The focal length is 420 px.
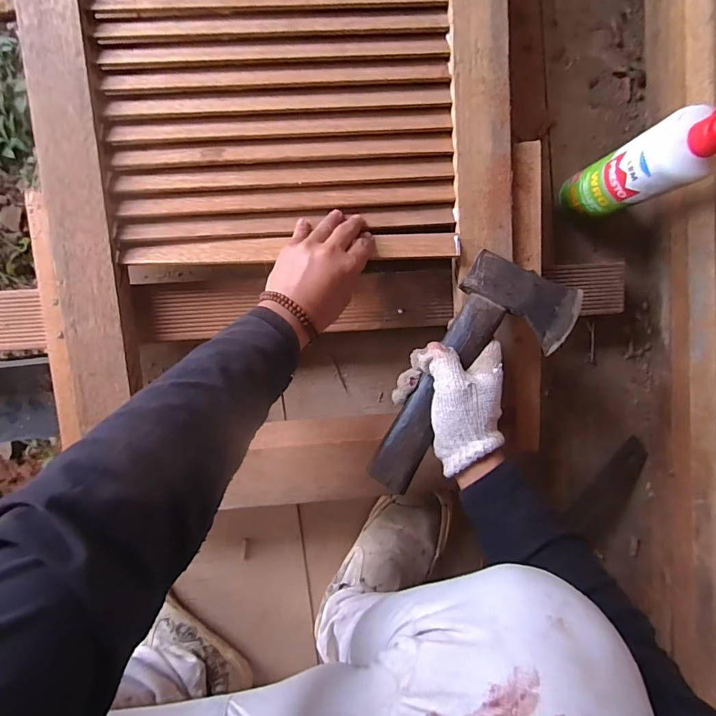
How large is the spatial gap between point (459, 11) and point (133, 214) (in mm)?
410

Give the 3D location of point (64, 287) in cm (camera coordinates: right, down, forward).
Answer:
(-31.9, -7.7, 45.4)

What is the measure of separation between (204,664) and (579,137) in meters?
0.815

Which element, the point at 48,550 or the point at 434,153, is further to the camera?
the point at 434,153

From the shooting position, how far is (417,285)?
20.14 inches

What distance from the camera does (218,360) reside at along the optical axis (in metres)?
0.327

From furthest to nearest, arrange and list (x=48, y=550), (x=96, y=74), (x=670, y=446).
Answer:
(x=670, y=446) > (x=96, y=74) > (x=48, y=550)

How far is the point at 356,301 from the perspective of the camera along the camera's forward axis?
51.0 centimetres

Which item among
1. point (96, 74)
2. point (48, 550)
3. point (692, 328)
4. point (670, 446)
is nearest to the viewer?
point (48, 550)

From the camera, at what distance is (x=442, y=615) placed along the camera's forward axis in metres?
0.263

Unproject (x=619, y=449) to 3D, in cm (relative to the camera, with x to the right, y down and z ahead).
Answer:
(36.6, 12.8, 58.6)

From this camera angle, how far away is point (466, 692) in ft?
0.702

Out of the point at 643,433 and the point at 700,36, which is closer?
the point at 700,36

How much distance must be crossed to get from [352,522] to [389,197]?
16.68 inches

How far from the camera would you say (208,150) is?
1.498 feet

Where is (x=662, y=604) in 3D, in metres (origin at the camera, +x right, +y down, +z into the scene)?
(0.434, 0.351, 0.596)

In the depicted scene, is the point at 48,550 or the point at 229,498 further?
the point at 229,498

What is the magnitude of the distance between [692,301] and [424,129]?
376 millimetres

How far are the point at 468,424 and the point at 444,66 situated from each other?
38.9 centimetres

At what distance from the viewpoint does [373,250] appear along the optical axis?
462 millimetres

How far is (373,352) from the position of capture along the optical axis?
549mm

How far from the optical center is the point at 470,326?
431 mm

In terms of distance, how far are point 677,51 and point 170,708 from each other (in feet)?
2.878
